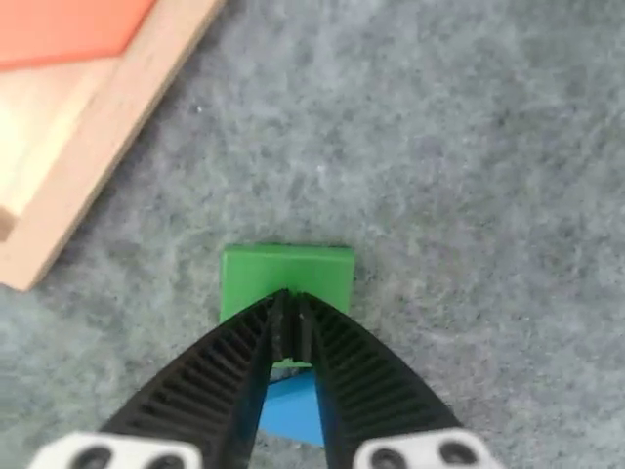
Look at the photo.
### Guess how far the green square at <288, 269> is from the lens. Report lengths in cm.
12.0cm.

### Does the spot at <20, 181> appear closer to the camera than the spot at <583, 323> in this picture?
Yes.

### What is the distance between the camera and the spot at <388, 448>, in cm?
7.4cm.

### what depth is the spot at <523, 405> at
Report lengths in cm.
15.3cm.

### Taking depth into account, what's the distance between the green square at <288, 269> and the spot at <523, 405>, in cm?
9.9cm.

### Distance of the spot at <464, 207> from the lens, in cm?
12.6cm.

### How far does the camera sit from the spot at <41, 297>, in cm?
12.0cm.

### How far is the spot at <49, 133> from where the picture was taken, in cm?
10.4cm.

